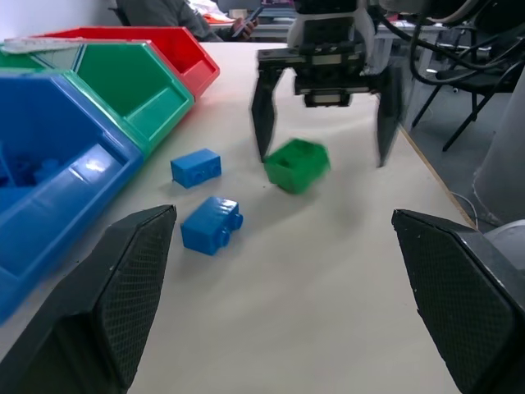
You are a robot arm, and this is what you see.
Determine whether the green block is wider than 0.9 in. Yes or no?
=> yes
what is distance between the green block and the blue bin
Reply in plain English.
=> The direct distance between the green block and the blue bin works out to 6.2 in.
Work out how far the green block is from the camera's viewpoint. Reply in plain English.
=> The green block lies at roughly 8.7 in from the camera.
The blue bin is how far from the camera? Reply in plain English.
=> The distance between the lens and the blue bin is 7.7 in.
